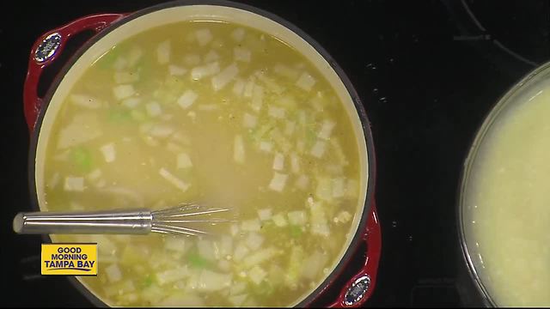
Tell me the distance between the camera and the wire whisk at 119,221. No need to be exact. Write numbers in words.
Seventy-nine centimetres

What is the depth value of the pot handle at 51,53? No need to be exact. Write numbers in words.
Eighty-eight centimetres

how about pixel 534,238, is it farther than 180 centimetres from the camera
No

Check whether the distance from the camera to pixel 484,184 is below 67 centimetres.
No

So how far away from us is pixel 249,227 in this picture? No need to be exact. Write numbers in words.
Eighty-five centimetres

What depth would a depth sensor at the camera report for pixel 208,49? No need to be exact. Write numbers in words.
Eighty-eight centimetres

